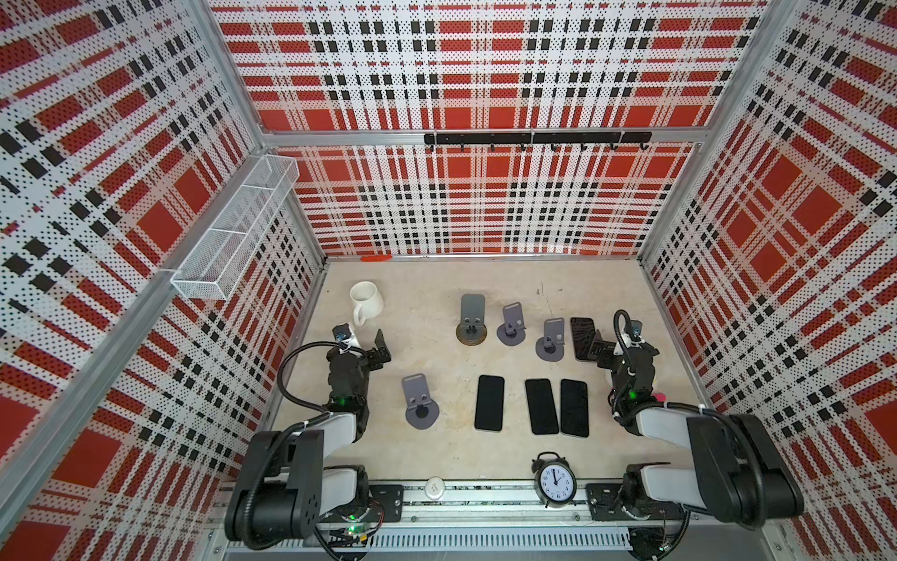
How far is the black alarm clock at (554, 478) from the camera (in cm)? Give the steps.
Real size ≈ 9.2 cm
Endpoints: (534, 483), (574, 474)
Size in pixels = √((574 - 534)² + (483 - 474)²) = 41 px
Focal length ≈ 340 px
Depth = focal length · real size / size in pixels = 340 · 9.2 / 41 = 76.3 cm
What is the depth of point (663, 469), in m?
0.637
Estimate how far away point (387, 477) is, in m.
0.787
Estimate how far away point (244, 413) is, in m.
0.856
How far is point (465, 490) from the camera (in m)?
0.779
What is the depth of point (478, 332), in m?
1.022
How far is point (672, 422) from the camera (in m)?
0.559
